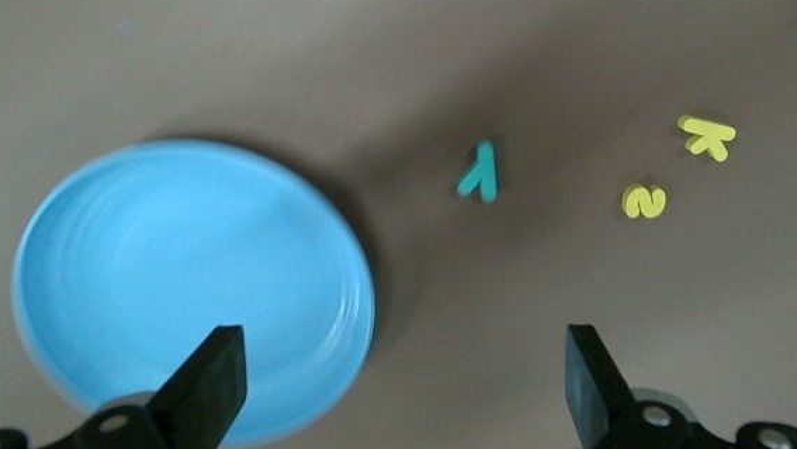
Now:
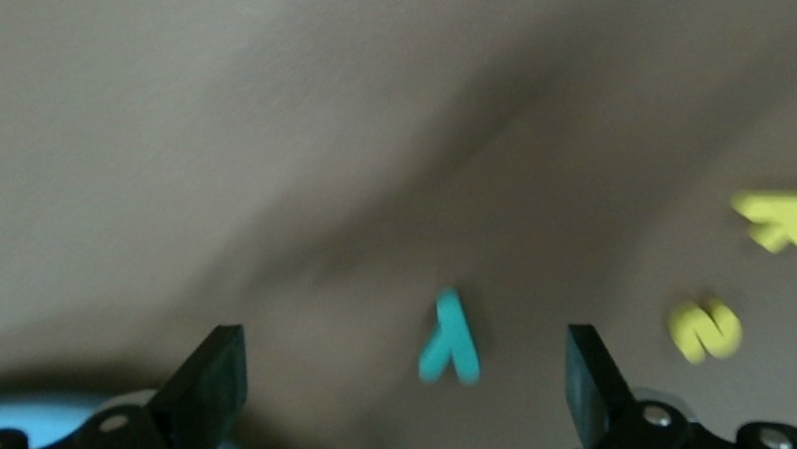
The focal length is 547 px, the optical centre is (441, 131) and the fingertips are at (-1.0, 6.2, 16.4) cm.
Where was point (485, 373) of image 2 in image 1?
[498, 198]
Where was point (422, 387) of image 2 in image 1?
[457, 198]
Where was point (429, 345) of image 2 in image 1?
[467, 172]
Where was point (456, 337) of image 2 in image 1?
[485, 169]
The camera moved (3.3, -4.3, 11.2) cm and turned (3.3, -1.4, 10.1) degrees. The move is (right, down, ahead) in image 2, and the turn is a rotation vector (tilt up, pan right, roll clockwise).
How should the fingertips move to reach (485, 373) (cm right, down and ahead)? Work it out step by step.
Same point in image 1: (498, 198)
Lens distortion: small
Without the rotation = (498, 198) rotated by (-3.3, 1.4, -10.1) degrees = (526, 218)
Disparity in y = 218 − 373 = -155 px
Pixels from centre = 218 − 131 = 87 px
Depth = (focal length × move down − pixels from centre × move ahead) / disparity = (547 × (-4.3) − 87 × 11.2) / (-155) = (-2352.1 − 974.4) / (-155) = -3326.5 / (-155) = 21.5 cm
Right of the camera = (x − centre x) × depth / focal length = (485 − 441) × 21.5 / 547 = 1.7 cm
Down from the camera = (y − centre y) × depth / focal length = (373 − 131) × 21.5 / 547 = 9.5 cm
Offset = (right, down, depth) − fingertips = (1.7, 9.5, 21.5) − (-1.0, 6.2, 16.4) = (2.7, 3.3, 5.1) cm
Between the fingers? no
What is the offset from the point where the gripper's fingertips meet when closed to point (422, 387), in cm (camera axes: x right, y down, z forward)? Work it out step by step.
Same point in image 1: (457, 198)
Lens distortion: small
Without the rotation = (457, 198) rotated by (-3.3, 1.4, -10.1) degrees = (485, 225)
Disparity in y = 225 − 387 = -162 px
Pixels from centre = 225 − 131 = 94 px
Depth = (focal length × move down − pixels from centre × move ahead) / disparity = (547 × (-4.3) − 94 × 11.2) / (-162) = (-2352.1 − 1052.8) / (-162) = -3404.9 / (-162) = 21.0 cm
Right of the camera = (x − centre x) × depth / focal length = (422 − 441) × 21.0 / 547 = -0.7 cm
Down from the camera = (y − centre y) × depth / focal length = (387 − 131) × 21.0 / 547 = 9.8 cm
Offset = (right, down, depth) − fingertips = (-0.7, 9.8, 21.0) − (-1.0, 6.2, 16.4) = (0.3, 3.6, 4.6) cm
Between the fingers? no
